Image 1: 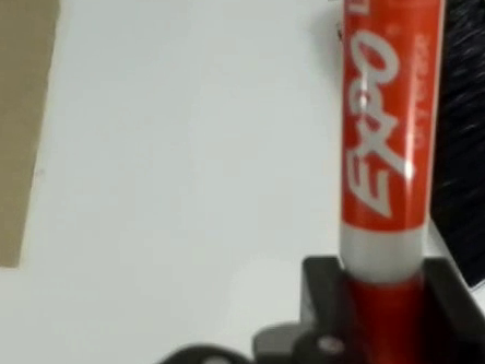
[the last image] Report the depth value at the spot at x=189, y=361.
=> I'd say 0.118 m.
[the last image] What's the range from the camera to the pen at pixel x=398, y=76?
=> About 0.141 m.
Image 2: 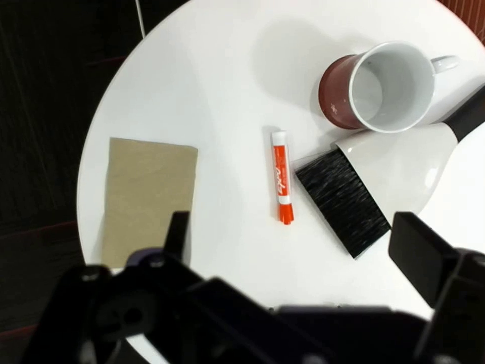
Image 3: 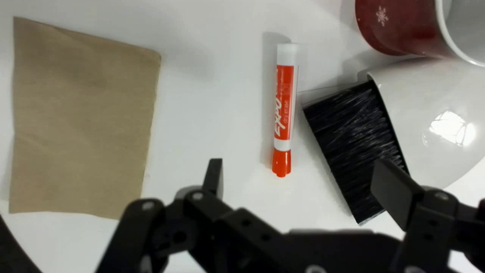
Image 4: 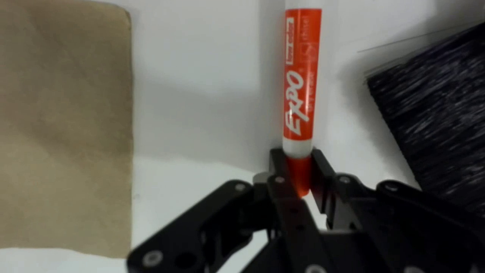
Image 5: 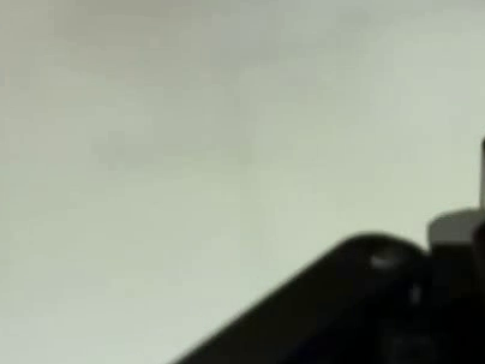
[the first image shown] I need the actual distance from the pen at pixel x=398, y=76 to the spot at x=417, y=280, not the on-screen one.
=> Best guess: 0.041 m.
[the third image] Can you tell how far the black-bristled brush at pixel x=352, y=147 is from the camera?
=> I'd say 0.250 m.
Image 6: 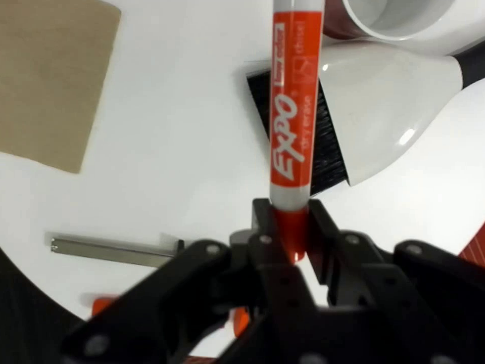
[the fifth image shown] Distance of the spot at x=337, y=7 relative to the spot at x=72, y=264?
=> Around 0.484 m, point to point.
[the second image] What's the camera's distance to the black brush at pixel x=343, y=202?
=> That's 0.478 m.
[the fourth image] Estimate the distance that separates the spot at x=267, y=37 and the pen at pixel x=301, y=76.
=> Looks like 0.029 m.
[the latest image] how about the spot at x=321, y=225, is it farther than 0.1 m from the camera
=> Yep.
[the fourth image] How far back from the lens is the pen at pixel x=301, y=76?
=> I'd say 0.137 m.
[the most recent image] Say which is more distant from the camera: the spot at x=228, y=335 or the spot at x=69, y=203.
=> The spot at x=228, y=335 lies farther out.
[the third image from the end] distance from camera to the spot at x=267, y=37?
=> 0.146 m.
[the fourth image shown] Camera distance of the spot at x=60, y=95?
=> It's about 0.157 m away.
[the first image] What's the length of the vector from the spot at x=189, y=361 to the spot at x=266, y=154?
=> About 0.277 m.
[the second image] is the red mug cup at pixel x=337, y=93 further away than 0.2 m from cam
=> Yep.
